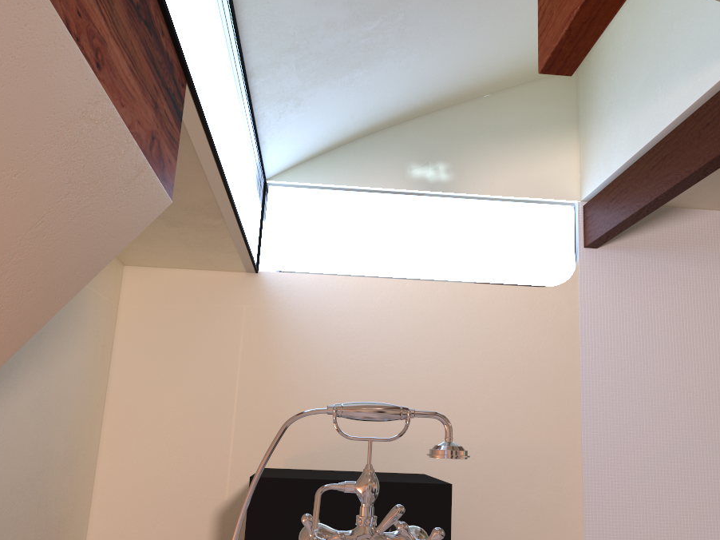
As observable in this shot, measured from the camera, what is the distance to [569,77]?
4.92 m

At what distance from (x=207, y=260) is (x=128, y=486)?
136 centimetres

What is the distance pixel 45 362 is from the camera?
318 cm

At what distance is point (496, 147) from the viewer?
15.5ft

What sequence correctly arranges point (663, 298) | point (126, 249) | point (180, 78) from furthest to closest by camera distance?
point (663, 298)
point (126, 249)
point (180, 78)

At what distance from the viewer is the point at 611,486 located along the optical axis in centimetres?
417

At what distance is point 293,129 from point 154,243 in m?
1.00

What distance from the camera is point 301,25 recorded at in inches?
123

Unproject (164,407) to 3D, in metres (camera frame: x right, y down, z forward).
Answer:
(-1.14, 0.80, 4.12)

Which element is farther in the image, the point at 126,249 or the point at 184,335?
the point at 184,335

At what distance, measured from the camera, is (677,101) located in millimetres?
3442

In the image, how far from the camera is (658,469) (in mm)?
4211

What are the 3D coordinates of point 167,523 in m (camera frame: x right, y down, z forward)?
(-1.09, 1.44, 3.98)

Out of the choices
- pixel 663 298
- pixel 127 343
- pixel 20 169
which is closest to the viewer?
pixel 20 169

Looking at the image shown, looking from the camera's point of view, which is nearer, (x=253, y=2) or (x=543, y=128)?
(x=253, y=2)

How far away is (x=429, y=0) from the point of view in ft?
11.2

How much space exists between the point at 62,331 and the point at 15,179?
2.28m

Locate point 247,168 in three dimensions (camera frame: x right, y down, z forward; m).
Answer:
(-0.62, -0.56, 3.93)

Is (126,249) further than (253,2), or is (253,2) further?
(126,249)

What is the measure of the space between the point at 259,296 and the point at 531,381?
174 centimetres

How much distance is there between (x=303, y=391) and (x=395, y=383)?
553 mm

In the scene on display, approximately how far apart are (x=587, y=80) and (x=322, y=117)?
189cm

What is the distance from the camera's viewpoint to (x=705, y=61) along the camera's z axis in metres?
3.22
